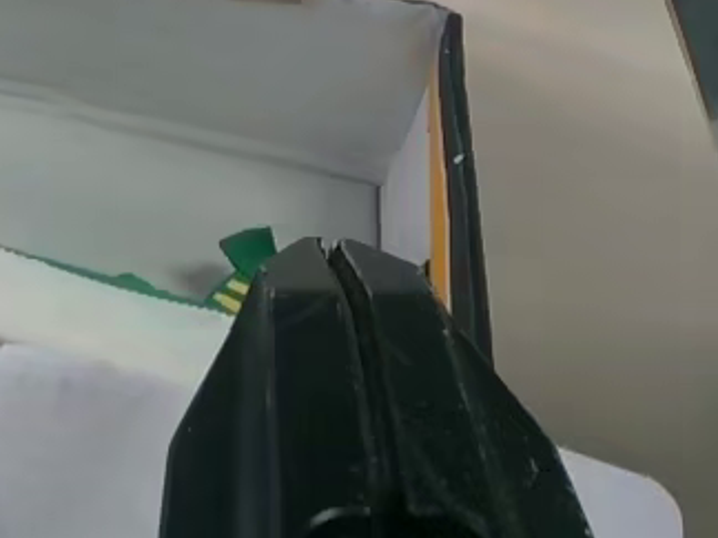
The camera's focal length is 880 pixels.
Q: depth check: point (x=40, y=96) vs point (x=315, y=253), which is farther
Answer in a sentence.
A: Depth comparison of point (x=40, y=96) and point (x=315, y=253): the farther is point (x=40, y=96).
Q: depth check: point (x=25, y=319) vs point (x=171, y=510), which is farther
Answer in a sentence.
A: Depth comparison of point (x=25, y=319) and point (x=171, y=510): the farther is point (x=25, y=319).
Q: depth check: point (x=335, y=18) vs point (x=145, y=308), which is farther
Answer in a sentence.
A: Depth comparison of point (x=335, y=18) and point (x=145, y=308): the farther is point (x=335, y=18).
